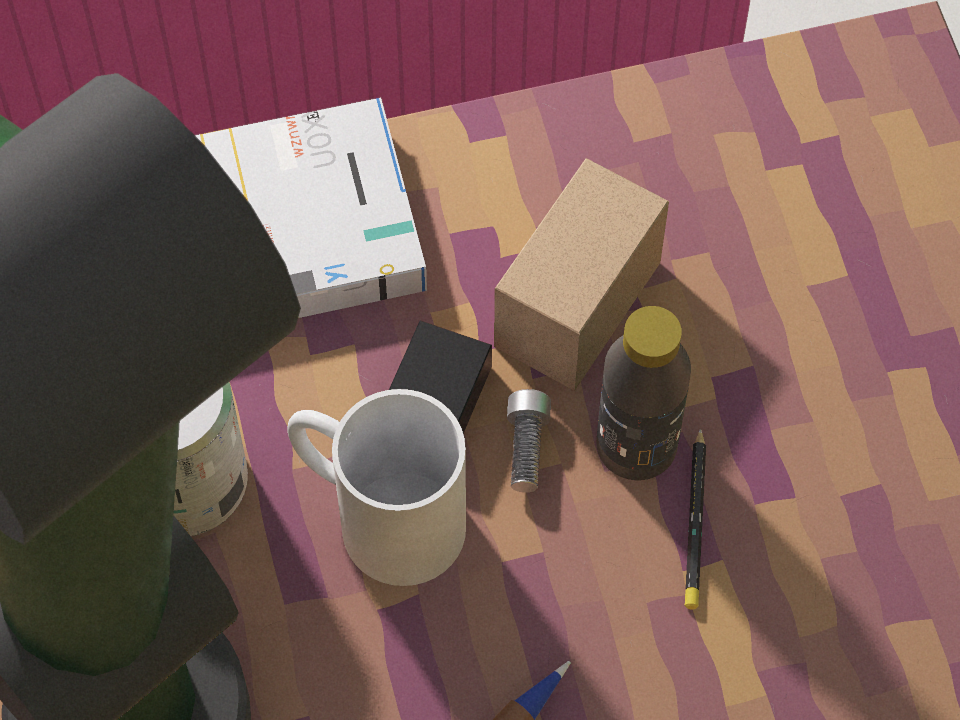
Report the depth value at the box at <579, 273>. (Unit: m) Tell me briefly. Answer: It's 1.3 metres away.
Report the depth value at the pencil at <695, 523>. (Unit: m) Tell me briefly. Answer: It's 1.3 metres away.
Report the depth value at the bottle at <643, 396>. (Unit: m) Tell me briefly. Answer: It's 1.3 metres away.
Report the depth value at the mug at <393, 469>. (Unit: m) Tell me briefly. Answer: It's 1.4 metres away.
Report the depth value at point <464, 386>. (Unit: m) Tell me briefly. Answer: It's 1.4 metres away.
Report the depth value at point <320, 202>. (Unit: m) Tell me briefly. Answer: It's 1.4 metres away.
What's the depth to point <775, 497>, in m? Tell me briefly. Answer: Roughly 1.4 metres.
